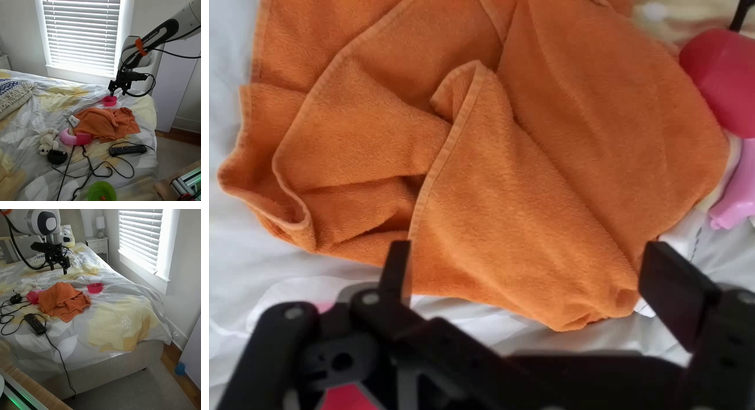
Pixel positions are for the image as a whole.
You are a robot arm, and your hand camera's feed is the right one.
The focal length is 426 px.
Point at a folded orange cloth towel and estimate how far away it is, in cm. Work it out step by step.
Location: (476, 169)
Edges: (251, 80), (708, 194)
Size in the image = sqrt((708 - 251)^2 + (194 - 80)^2) = 471 px
True size: about 39.1 cm
Depth = focal length * true size / size in the image = 426 * 39.1 / 471 = 35.4 cm
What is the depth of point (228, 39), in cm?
31.5
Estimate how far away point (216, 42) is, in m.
0.315
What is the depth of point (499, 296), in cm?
38.5
